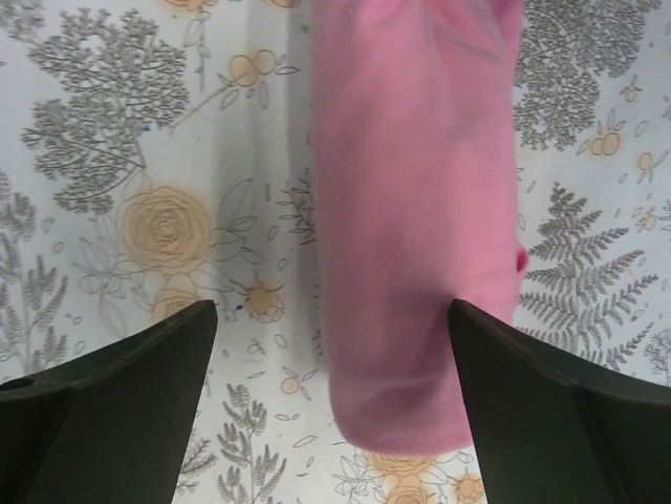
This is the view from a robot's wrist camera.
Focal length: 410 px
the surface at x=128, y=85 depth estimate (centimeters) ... 16.9
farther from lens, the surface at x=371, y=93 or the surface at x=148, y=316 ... surface at x=148, y=316
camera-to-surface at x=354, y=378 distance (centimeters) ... 15.1
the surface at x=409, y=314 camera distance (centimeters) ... 14.5
